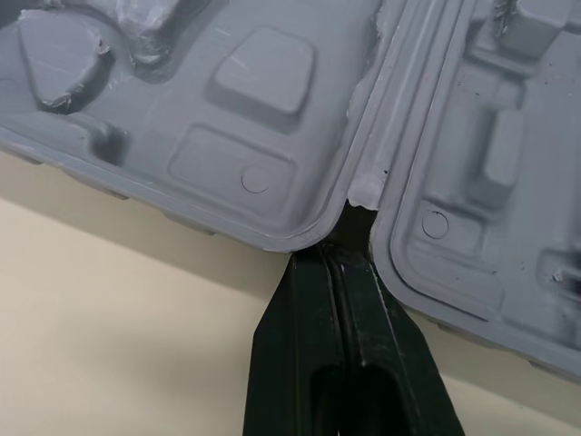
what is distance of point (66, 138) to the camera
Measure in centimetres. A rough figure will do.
~8 centimetres
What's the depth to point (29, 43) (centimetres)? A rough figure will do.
~10 centimetres
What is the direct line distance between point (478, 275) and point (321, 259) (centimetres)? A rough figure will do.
~4 centimetres
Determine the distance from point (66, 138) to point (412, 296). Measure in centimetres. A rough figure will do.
~9 centimetres
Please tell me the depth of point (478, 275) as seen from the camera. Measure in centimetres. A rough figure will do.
~9 centimetres
